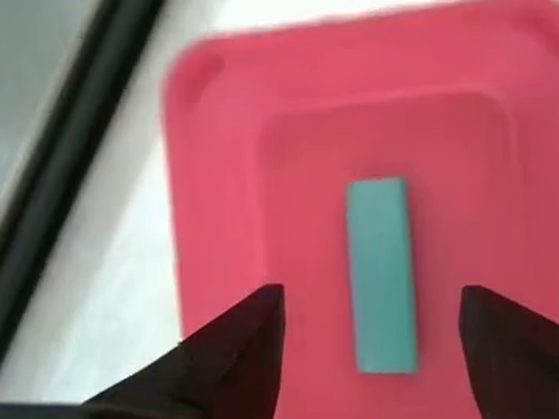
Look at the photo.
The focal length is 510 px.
Input: Trimming one side off the image so that the single teal block @ column 383, row 273 is cut out, which side goes, the left or right?
Output: right
Input: Does dragging the single teal block @ column 383, row 273 leftward take it away from the middle of the image?
Output: no
